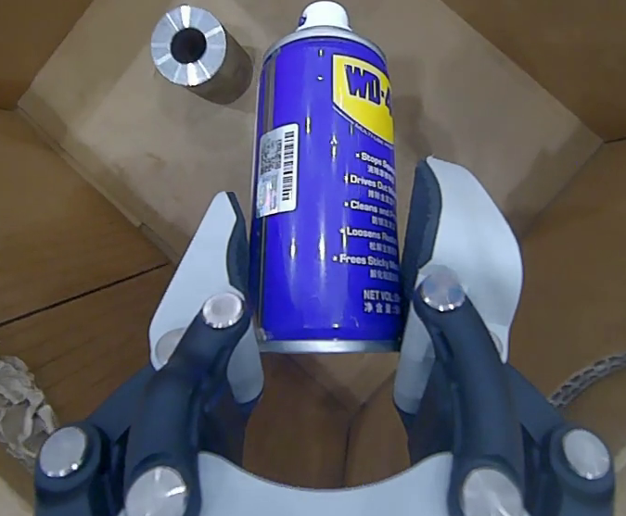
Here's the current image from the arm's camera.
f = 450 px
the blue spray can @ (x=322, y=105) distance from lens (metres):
0.108
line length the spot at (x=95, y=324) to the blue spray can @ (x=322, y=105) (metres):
0.149
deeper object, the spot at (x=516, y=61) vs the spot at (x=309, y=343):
spot at (x=516, y=61)
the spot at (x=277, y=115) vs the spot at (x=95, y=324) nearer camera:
spot at (x=277, y=115)
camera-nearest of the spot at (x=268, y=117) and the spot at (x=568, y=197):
spot at (x=268, y=117)
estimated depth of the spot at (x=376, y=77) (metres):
0.114
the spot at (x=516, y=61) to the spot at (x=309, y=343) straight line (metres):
0.206
